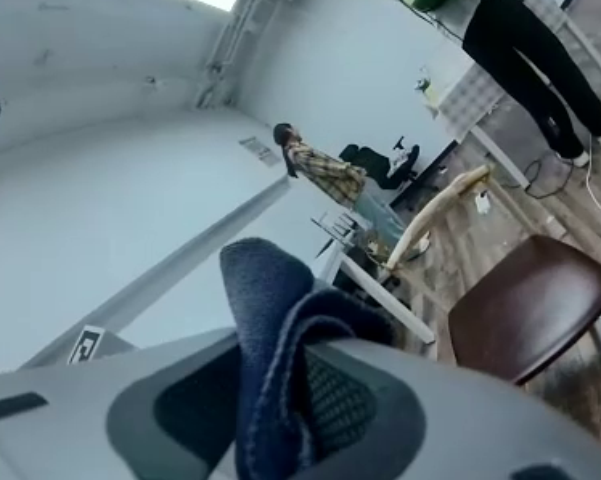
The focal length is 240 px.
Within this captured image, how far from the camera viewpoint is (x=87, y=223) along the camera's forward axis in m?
1.260

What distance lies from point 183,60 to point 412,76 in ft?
8.954

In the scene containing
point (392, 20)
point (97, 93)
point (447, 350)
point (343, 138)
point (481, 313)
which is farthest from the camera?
point (343, 138)

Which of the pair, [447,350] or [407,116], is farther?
[407,116]

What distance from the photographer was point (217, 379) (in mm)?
78

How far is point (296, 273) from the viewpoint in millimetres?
100

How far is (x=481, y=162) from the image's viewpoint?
1898mm

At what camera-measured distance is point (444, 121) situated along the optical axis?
1.169 meters

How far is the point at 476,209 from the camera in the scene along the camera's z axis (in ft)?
5.170

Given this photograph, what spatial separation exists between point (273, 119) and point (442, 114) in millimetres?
2750

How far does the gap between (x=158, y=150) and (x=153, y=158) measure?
15.1 centimetres

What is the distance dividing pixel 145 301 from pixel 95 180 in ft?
3.350

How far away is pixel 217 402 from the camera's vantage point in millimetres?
80

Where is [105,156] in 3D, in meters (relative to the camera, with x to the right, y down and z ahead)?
(-1.645, -0.681, 1.604)

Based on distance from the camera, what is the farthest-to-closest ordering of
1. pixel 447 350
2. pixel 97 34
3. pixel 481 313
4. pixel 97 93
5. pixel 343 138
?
pixel 343 138
pixel 97 93
pixel 97 34
pixel 447 350
pixel 481 313

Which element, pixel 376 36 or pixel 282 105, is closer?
pixel 376 36

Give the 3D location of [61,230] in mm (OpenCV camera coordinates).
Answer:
(-1492, -23, 1123)

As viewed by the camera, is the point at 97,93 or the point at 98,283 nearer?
the point at 98,283

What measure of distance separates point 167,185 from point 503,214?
2.457 meters

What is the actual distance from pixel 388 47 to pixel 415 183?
5.576 ft

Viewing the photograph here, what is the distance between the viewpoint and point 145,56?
1.750 meters

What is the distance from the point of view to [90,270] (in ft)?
3.745

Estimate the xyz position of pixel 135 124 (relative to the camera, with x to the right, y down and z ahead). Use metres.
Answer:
(-1.709, -1.187, 2.024)
